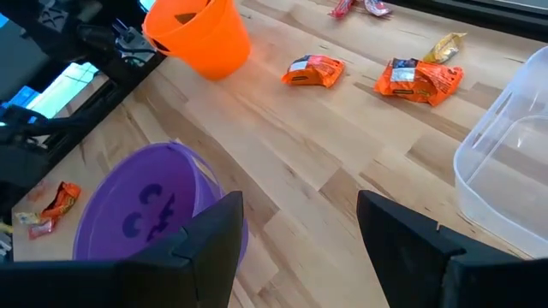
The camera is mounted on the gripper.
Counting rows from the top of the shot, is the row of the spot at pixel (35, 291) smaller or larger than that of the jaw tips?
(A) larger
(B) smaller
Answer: (A)
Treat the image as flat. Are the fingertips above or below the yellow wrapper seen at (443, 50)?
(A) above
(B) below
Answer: (B)
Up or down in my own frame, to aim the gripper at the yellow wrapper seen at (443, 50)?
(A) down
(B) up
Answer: (B)
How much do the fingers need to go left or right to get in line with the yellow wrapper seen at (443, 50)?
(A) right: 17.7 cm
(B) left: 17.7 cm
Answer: (A)
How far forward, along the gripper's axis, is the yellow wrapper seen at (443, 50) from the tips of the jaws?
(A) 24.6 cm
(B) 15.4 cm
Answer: (A)
